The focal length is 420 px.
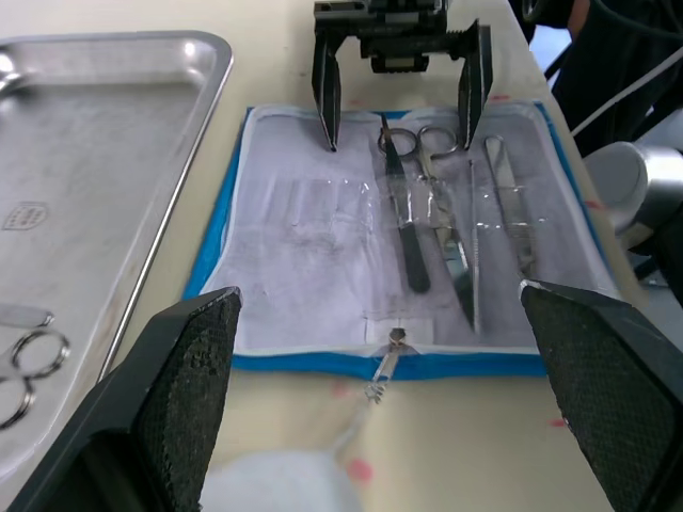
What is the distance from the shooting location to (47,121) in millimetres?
294

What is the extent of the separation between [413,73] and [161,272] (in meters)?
0.207

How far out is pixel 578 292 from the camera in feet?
0.283

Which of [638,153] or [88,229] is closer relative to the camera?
[88,229]

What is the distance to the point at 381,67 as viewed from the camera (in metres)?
0.279

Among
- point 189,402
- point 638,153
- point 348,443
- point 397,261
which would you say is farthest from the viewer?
point 638,153

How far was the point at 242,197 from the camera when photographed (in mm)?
217

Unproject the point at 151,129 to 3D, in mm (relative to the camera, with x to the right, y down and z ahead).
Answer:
(-127, -82, 275)

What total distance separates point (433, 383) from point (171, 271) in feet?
0.429

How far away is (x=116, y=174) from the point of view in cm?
25.2

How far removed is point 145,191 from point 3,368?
11.0 centimetres

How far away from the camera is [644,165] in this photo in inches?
13.83

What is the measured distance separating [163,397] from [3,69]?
14.65 inches

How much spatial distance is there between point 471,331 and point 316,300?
0.065 m

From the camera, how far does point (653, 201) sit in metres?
0.345

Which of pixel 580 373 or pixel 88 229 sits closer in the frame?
pixel 580 373

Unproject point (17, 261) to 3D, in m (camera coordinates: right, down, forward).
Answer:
(-0.173, 0.004, 0.220)

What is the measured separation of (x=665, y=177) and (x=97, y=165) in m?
0.425

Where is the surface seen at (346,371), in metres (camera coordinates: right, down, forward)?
(0.001, 0.045, 0.159)

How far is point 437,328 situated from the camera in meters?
0.171

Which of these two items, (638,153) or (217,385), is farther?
(638,153)

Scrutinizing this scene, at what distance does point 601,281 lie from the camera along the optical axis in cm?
17.5

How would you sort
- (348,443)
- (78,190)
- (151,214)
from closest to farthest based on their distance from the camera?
(348,443)
(151,214)
(78,190)
